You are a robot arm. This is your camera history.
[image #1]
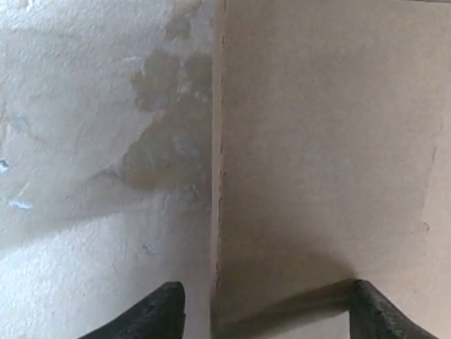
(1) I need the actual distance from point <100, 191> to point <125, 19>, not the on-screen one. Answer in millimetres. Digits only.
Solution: 54
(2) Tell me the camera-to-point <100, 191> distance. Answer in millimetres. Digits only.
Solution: 176
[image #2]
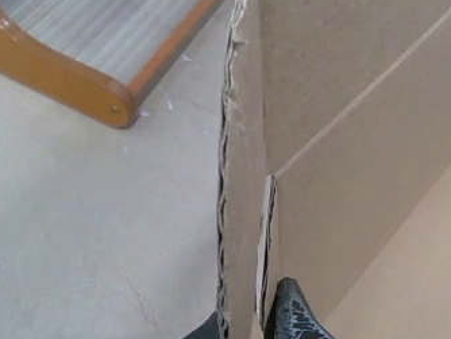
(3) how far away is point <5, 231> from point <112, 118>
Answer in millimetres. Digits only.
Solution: 107
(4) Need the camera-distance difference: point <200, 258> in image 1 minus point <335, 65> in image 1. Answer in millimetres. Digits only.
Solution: 74
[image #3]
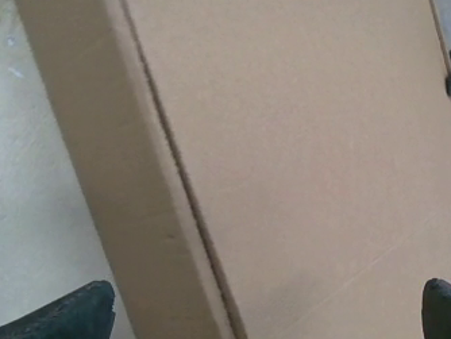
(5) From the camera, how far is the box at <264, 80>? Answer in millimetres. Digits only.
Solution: 222
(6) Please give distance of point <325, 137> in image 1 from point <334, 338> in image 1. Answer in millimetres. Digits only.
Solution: 62
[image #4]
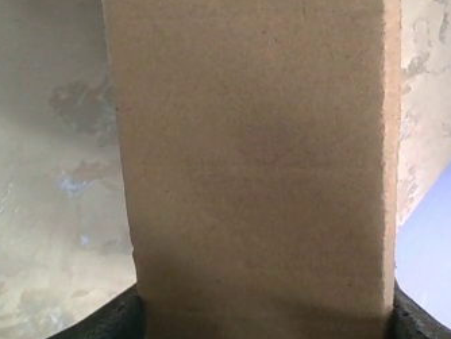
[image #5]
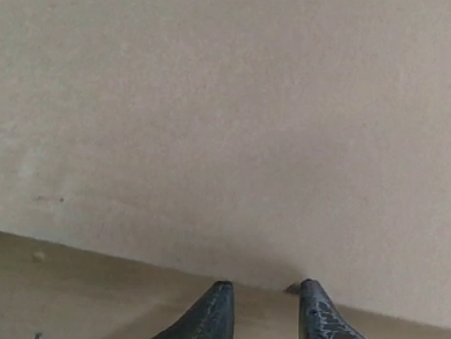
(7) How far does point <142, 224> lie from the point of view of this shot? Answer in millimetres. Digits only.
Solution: 141
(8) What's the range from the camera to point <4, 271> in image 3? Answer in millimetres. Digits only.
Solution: 207
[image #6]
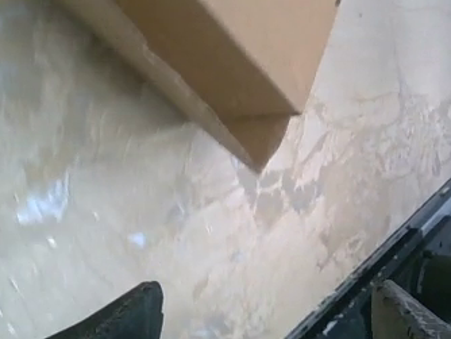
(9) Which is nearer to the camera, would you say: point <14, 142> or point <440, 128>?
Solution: point <14, 142>
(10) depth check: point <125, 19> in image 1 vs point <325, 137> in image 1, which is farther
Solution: point <125, 19> in image 1
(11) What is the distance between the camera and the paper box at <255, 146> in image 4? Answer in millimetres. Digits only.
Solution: 112
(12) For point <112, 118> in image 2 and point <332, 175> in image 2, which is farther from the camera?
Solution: point <112, 118> in image 2
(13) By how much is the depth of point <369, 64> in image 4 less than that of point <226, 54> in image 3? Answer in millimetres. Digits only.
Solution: 111
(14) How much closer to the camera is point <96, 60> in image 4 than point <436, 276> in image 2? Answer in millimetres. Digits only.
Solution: 78
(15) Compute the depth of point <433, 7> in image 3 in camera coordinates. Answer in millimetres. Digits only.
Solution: 352
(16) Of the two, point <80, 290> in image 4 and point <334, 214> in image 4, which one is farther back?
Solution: point <80, 290> in image 4
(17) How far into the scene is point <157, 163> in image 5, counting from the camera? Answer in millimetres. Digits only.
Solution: 140
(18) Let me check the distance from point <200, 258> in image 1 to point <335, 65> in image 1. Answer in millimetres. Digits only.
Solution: 100
